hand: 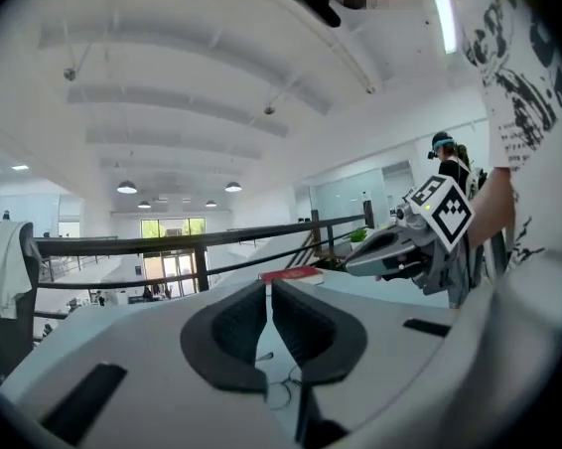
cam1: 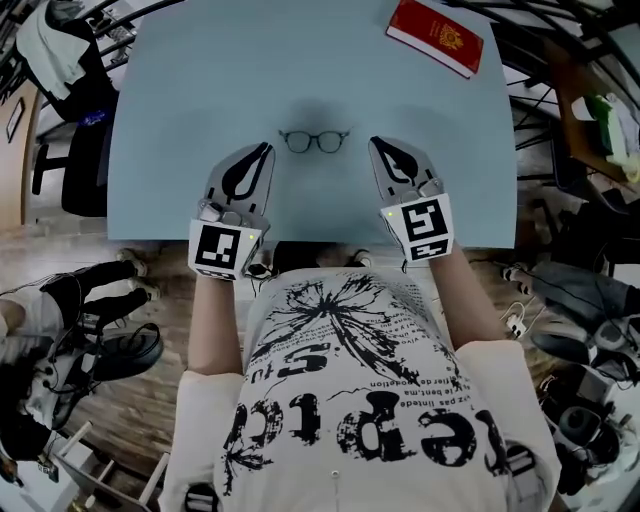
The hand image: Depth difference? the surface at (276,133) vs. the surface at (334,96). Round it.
4 feet
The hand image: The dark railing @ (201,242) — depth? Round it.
3 feet
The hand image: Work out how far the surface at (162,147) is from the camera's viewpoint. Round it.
11 feet
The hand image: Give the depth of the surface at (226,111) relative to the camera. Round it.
10 feet
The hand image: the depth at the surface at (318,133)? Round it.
12 feet
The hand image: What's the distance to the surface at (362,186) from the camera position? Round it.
16 feet
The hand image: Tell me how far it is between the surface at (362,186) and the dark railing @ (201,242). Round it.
18 feet
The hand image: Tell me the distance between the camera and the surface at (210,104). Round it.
9 feet
